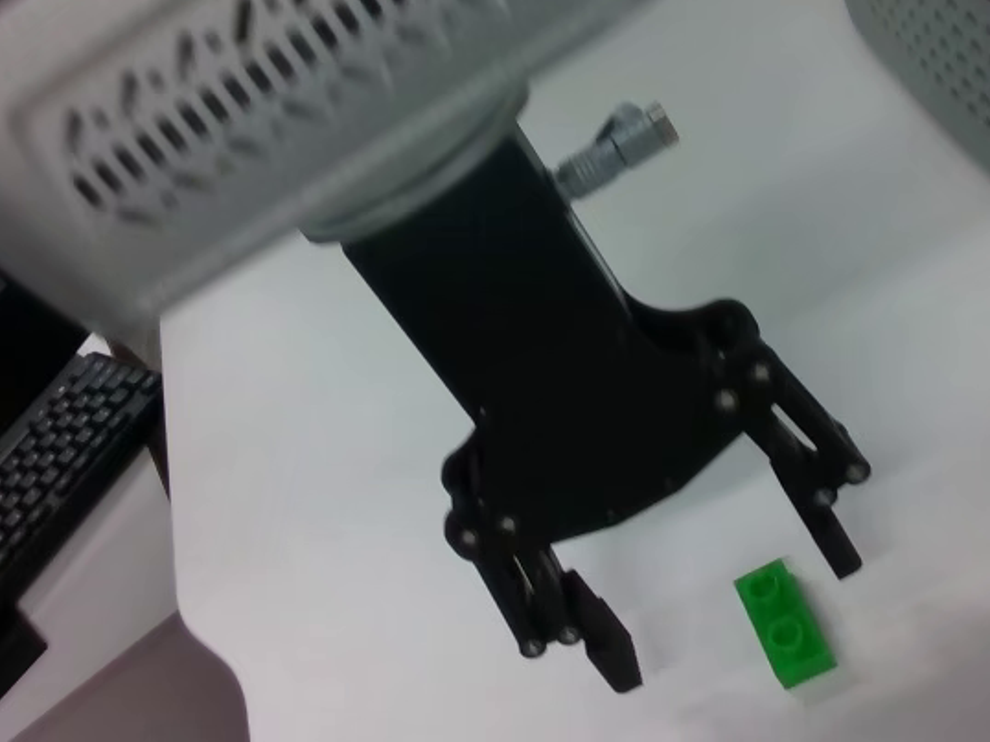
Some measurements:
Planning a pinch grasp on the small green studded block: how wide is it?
16 mm.
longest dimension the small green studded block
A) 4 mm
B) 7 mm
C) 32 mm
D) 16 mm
C
